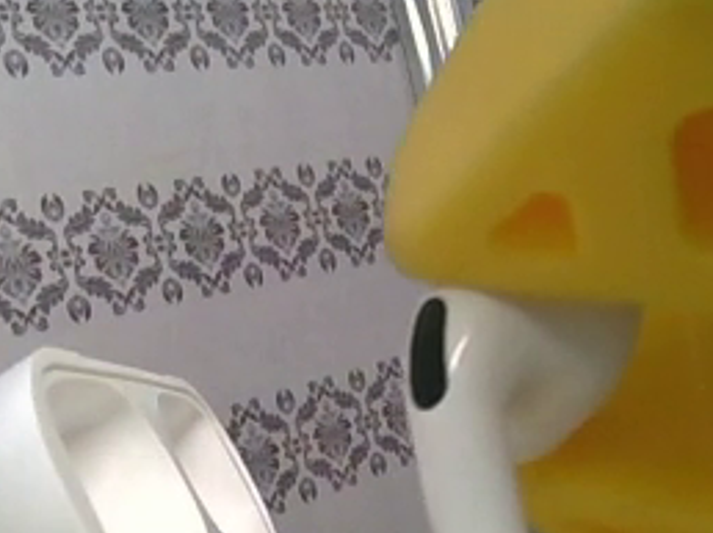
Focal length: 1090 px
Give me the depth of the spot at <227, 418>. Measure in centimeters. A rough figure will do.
63 cm
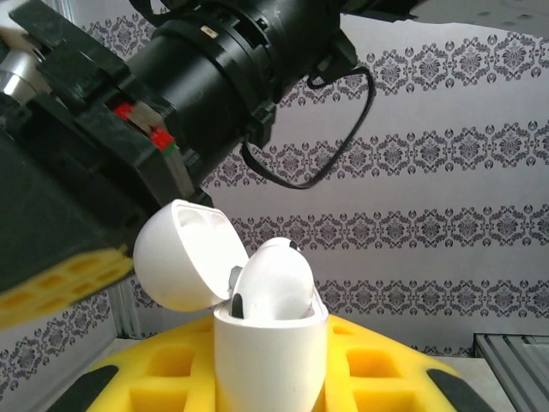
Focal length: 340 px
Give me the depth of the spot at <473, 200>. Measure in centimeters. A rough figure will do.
56 cm
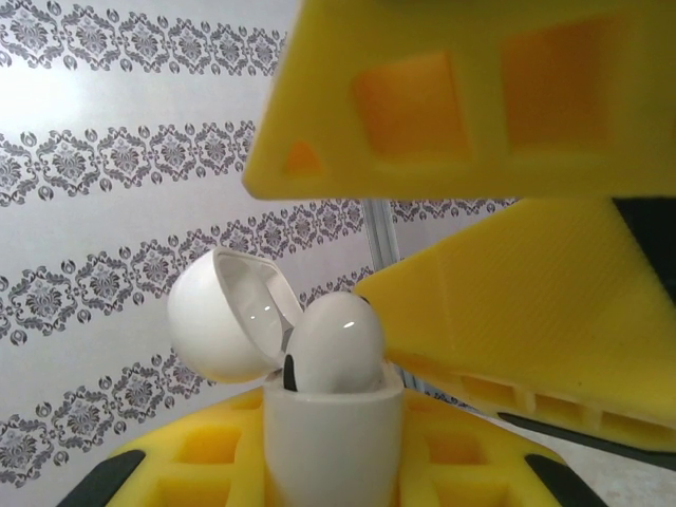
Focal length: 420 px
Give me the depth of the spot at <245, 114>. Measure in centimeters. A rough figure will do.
60 cm
